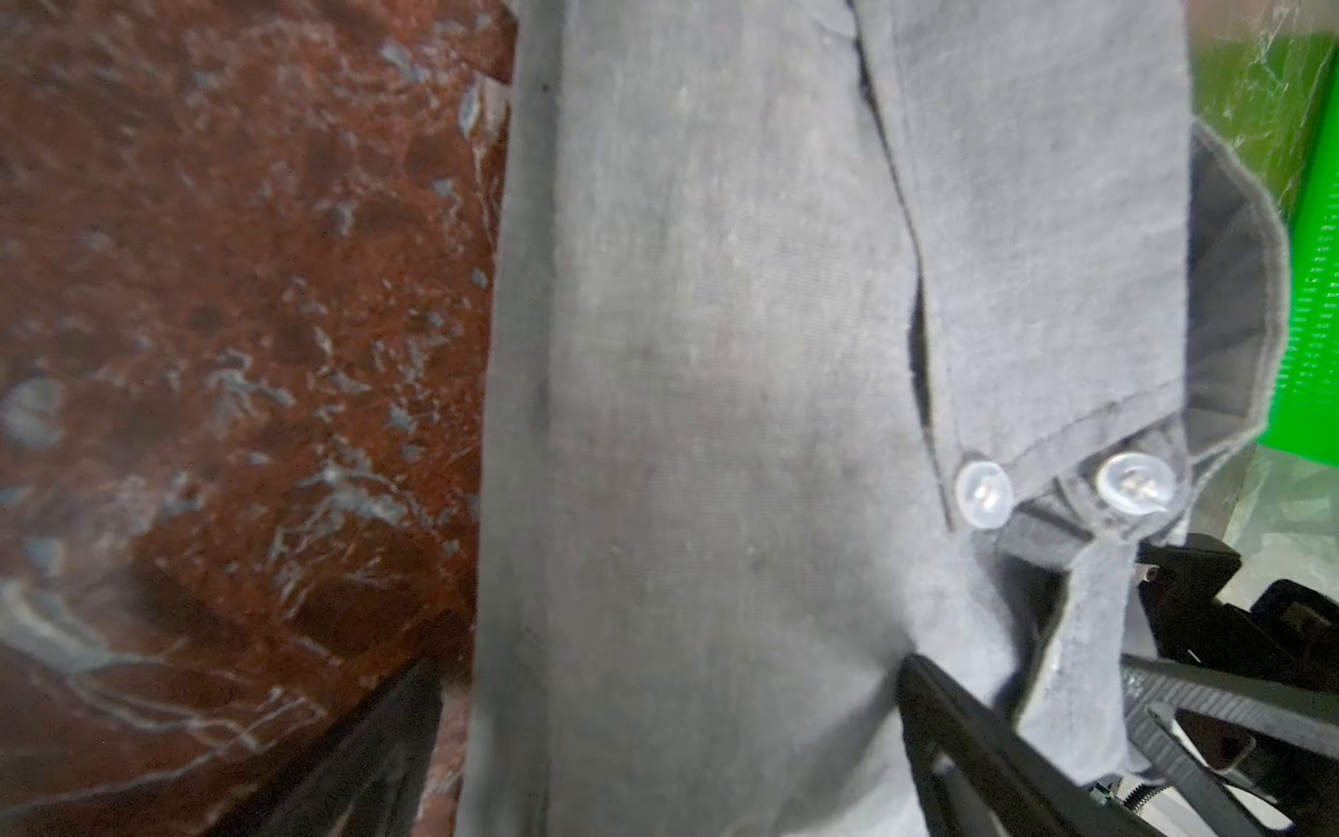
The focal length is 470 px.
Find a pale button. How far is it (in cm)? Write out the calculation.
Position in the image: (1137, 480)
Edge pixels: (1135, 453), (1135, 515)
Size in the image = 515 - 453 = 62 px
Physical size ≈ 1.2 cm
Distance from the camera = focal length · physical size / size in the image = 470 · 1.2 / 62 = 9.1 cm
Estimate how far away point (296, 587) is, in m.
0.082
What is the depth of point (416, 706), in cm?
8.8
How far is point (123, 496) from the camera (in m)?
0.069
